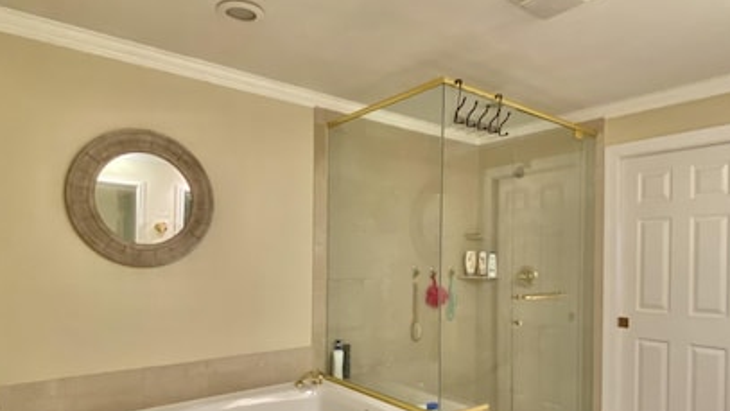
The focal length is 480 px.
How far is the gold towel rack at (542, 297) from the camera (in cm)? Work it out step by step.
Opposite edges: (512, 298), (564, 295)
Real size ≈ 36.3 cm
Apparent size = √((564 - 512)² + (298 - 295)²) = 52 px
Distance = focal length · real size / apparent size = 480 · 36.3 / 52 = 335.1 cm
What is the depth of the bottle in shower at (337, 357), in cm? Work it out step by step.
Opposite edges: (338, 340), (338, 379)
Real size ≈ 24.2 cm
Apparent size = 379 - 340 = 39 px
Distance = focal length · real size / apparent size = 480 · 24.2 / 39 = 297.8 cm
